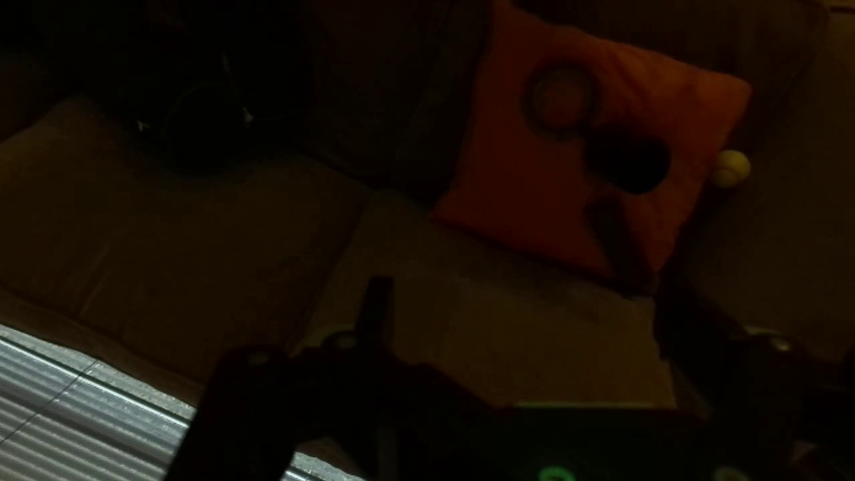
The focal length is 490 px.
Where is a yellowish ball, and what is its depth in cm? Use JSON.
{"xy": [733, 168], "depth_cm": 78.2}
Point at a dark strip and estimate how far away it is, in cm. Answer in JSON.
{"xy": [618, 241], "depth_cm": 82.0}
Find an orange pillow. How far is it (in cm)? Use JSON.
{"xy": [517, 174], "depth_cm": 80.9}
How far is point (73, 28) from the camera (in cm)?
83.8
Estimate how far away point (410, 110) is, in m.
0.923
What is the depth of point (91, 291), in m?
0.737
